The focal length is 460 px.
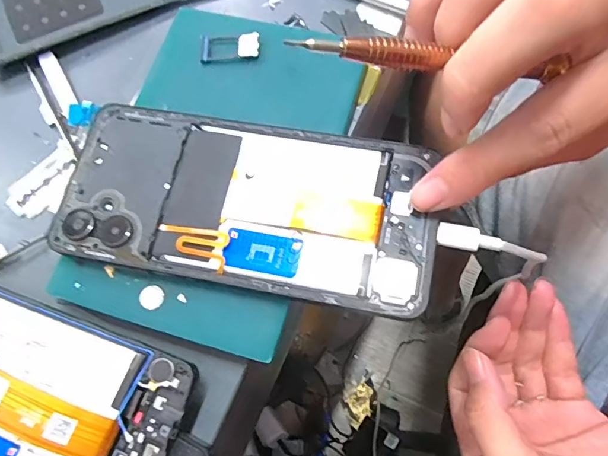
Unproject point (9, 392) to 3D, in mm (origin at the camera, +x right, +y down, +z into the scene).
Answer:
(-116, 65, 183)

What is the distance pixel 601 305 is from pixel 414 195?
32.7 centimetres

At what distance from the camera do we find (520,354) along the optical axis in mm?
268

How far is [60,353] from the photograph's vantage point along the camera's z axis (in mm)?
191

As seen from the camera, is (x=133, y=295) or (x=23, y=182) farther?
(x=23, y=182)

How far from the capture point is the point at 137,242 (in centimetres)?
20.2

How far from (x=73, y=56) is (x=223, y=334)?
0.19 m

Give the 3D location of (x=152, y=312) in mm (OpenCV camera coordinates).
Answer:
(-65, 36, 200)

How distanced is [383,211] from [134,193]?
0.367 ft

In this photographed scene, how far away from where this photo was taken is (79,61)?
26.8cm

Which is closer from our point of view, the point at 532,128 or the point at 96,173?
the point at 532,128

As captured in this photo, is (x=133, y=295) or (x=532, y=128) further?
(x=133, y=295)

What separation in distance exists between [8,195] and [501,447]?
27.9 centimetres

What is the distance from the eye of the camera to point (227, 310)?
0.20 m

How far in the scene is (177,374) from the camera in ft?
0.61

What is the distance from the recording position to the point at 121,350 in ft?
0.62

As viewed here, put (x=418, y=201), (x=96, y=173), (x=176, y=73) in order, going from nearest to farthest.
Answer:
(x=418, y=201), (x=96, y=173), (x=176, y=73)

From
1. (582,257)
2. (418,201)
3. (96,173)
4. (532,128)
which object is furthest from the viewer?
(582,257)

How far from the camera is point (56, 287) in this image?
0.21 meters

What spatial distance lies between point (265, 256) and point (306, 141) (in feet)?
0.19

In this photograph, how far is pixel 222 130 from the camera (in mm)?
219

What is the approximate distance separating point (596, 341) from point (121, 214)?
16.34 inches

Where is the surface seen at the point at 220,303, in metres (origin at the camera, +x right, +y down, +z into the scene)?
(-0.036, 0.033, 0.200)
